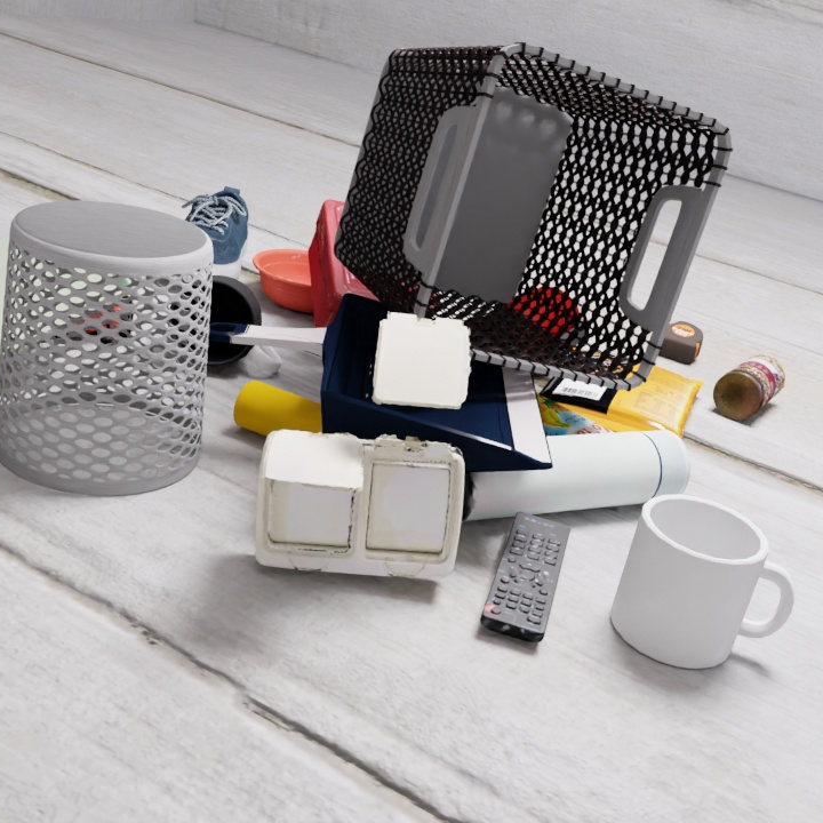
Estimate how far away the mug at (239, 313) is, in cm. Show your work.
Edge pixels: (244, 284), (245, 374)
True size ≈ 9.0 cm
Size in the image = √((245 − 244)² + (374 − 284)²) = 90 px
Focal length ≈ 1050 px
Depth = focal length × true size ÷ size in the image = 1050 × 9.0 ÷ 90 = 105.0 cm
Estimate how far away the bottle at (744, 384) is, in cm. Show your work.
Edge pixels: (717, 412), (779, 363)
True size ≈ 9.2 cm
Size in the image = √((779 − 717)² + (412 − 363)²) = 79 px
Depth = focal length × true size ÷ size in the image = 1050 × 9.2 ÷ 79 = 122.3 cm
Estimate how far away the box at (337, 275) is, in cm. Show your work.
Edge pixels: (328, 199), (362, 296)
True size ≈ 11.3 cm
Size in the image = √((362 − 328)² + (296 − 199)²) = 103 px
Depth = focal length × true size ÷ size in the image = 1050 × 11.3 ÷ 103 = 115.2 cm
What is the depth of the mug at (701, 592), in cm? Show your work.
Edge pixels: (612, 601), (794, 601)
True size ≈ 13.1 cm
Size in the image = 794 − 612 = 182 px
Depth = focal length × true size ÷ size in the image = 1050 × 13.1 ÷ 182 = 75.6 cm
